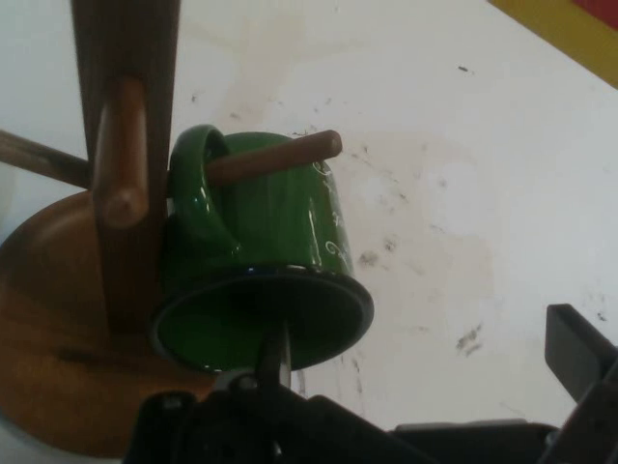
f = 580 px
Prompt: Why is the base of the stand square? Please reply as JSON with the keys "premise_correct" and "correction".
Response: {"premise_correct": false, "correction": "The base of the stand is rounded, not square."}

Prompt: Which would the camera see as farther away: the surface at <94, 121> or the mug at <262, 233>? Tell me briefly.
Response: It would be the mug at <262, 233>.

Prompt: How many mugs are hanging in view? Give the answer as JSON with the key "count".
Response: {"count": 1}

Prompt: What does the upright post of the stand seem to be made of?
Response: It seems to be made of wood.

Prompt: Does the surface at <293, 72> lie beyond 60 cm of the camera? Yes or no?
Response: No.

